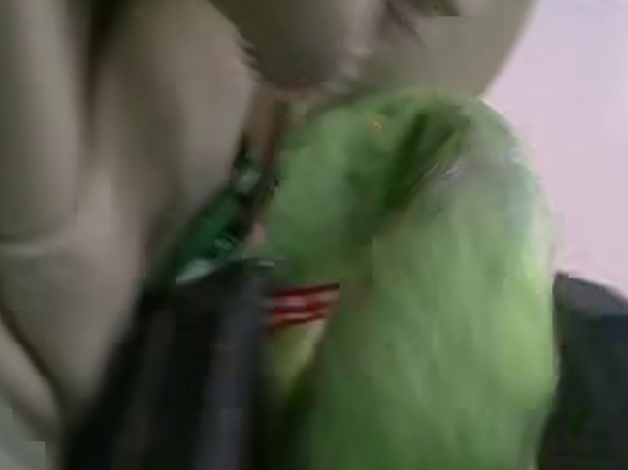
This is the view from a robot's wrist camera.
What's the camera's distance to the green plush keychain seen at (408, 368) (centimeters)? 6.5 cm
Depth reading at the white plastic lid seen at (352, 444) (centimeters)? I'd need a view that shows the white plastic lid, and this one doesn't.
